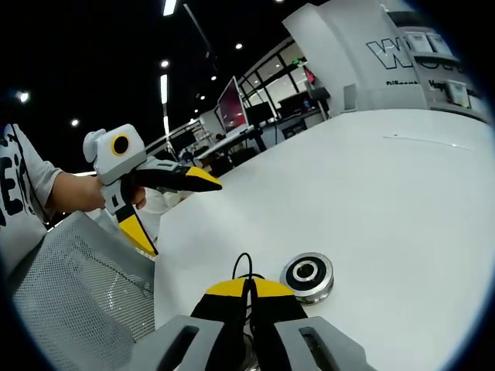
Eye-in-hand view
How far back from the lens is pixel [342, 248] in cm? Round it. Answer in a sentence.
It's roughly 13cm from the lens.

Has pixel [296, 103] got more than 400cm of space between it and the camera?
No

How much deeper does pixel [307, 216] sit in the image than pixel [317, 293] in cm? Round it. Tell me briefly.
Around 10cm deeper.

